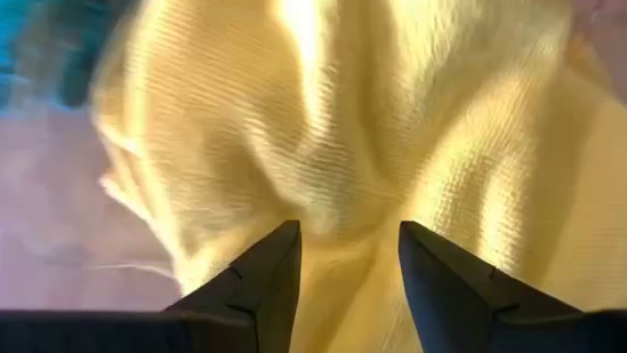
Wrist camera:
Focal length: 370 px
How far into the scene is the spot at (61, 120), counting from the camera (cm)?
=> about 25.5 centimetres
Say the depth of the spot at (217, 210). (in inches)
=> about 5.6 inches
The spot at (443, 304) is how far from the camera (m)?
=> about 0.075 metres
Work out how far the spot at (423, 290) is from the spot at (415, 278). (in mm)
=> about 5 millimetres
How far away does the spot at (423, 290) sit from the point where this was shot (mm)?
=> about 85 millimetres
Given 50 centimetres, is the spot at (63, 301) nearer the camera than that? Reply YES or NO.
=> YES
